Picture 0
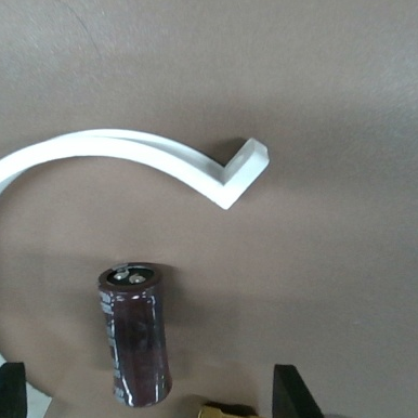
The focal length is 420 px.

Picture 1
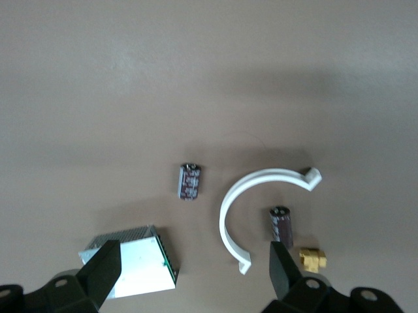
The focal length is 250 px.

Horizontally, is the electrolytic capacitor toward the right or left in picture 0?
Left
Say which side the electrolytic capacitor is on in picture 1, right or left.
Right
